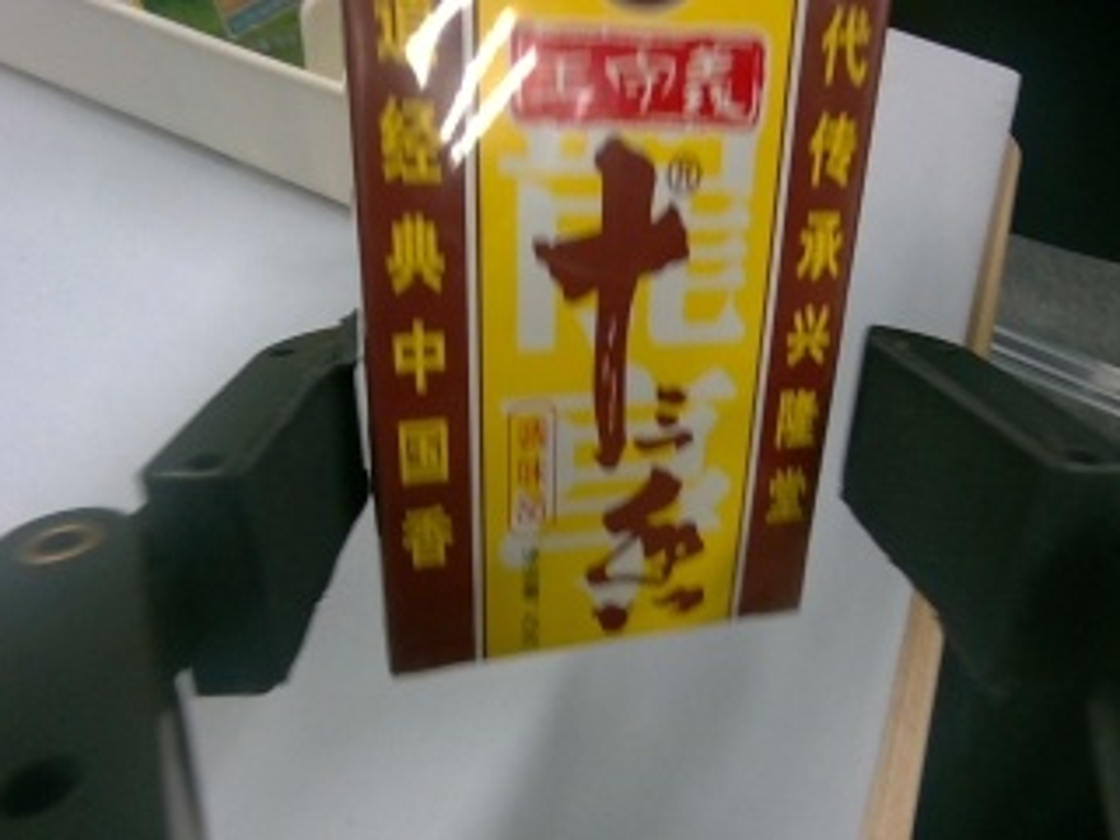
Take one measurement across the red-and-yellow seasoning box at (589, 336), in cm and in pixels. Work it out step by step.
Actual span ~ 5.1 cm
Endpoints: (369, 336), (838, 336)
Apparent span = 838 - 369 = 469 px
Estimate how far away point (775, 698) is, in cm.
16.3
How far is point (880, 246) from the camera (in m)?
0.25
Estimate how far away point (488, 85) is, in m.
0.07
